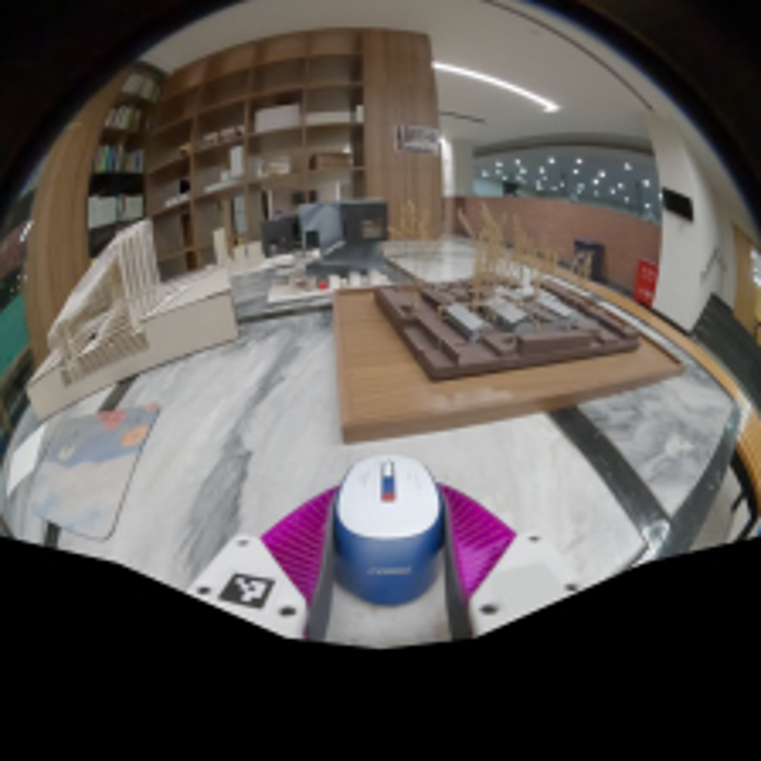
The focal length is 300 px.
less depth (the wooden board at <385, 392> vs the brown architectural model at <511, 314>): wooden board
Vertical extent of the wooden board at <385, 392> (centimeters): 2.1
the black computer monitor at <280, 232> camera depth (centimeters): 63.2
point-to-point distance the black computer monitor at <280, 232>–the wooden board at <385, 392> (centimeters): 55.6
